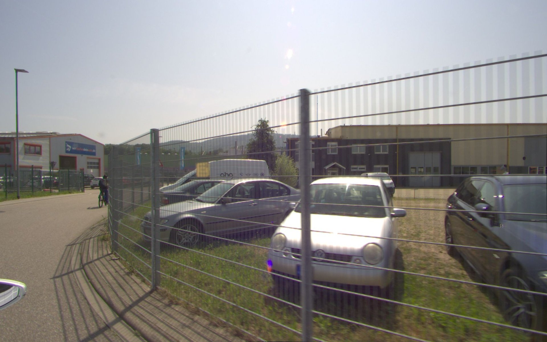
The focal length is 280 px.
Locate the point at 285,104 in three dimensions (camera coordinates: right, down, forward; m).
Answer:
(0.09, -0.56, 2.27)

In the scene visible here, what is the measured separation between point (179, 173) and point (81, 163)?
61.8 m

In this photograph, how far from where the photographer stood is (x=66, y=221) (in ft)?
32.0

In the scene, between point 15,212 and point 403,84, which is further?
point 15,212

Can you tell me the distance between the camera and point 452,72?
1641 mm

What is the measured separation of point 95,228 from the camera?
27.4 ft

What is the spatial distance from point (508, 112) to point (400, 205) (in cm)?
1551

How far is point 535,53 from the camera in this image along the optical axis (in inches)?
56.8

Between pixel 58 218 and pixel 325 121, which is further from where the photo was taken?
pixel 58 218

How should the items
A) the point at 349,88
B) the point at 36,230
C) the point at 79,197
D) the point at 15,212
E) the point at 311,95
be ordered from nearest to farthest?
1. the point at 349,88
2. the point at 311,95
3. the point at 36,230
4. the point at 15,212
5. the point at 79,197

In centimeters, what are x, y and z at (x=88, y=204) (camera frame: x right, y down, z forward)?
(-1017, 147, 1537)

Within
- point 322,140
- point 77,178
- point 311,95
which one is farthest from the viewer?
point 322,140

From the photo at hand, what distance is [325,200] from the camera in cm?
202

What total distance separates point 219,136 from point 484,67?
2.13m

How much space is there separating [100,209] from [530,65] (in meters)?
15.4

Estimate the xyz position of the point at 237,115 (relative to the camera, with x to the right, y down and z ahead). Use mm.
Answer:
(-340, -541, 2606)

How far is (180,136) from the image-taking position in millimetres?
3310

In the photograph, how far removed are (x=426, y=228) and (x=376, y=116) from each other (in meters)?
7.67

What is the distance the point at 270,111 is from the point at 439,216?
36.7ft

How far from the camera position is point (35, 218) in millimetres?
10096

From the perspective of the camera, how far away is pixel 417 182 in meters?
38.7

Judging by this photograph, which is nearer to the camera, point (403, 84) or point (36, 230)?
point (403, 84)

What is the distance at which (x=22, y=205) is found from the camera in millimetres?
13559
